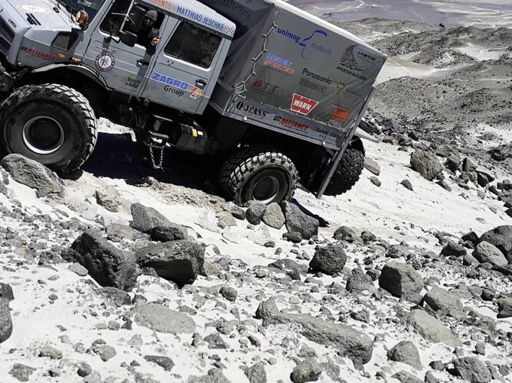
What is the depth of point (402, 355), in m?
6.043
